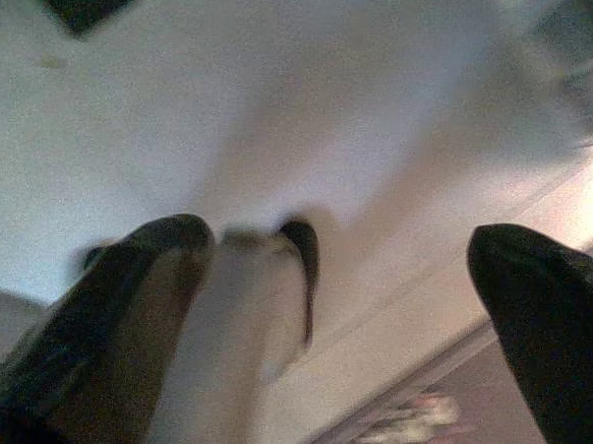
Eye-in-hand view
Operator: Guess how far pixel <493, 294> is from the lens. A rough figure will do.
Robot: About 4 inches from the camera.
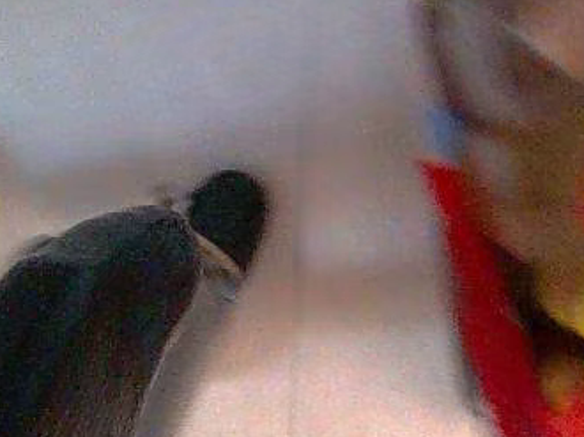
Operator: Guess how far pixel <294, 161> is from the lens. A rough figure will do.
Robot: About 25 inches from the camera.
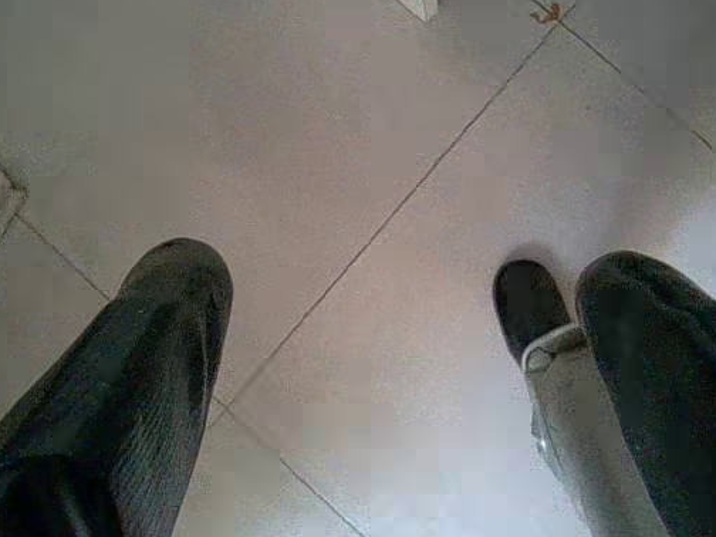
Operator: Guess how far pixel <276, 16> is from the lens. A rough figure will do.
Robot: About 23 inches from the camera.
